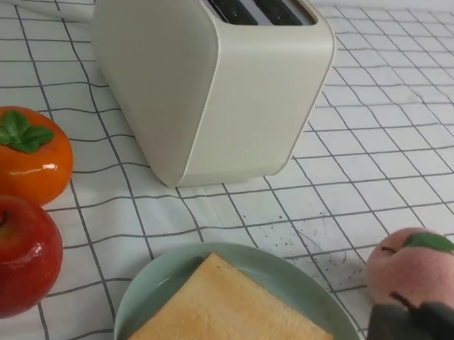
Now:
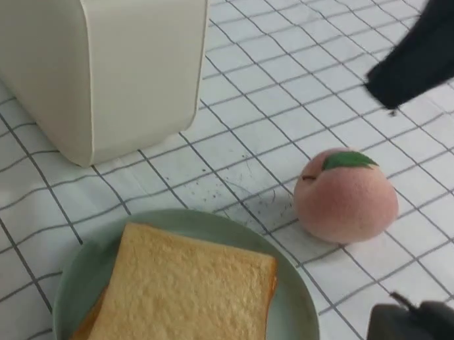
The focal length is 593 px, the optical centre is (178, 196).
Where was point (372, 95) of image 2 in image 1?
moved
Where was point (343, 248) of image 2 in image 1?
hidden
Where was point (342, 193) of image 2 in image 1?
[421, 272]
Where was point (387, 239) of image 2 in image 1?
hidden
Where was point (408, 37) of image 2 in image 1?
moved
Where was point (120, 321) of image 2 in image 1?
out of view
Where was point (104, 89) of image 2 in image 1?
[211, 118]
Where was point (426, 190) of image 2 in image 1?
out of view
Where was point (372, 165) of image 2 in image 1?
out of view
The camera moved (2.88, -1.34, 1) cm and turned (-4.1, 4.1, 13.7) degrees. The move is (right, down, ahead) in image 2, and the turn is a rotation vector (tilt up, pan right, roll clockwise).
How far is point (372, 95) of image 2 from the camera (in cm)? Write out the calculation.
Match in image 1: it moved, so can't triangulate
Estimated depth: about 35.1 cm
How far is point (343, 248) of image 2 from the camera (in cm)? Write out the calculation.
Match in image 1: hidden, so can't triangulate
Estimated depth: about 49.6 cm
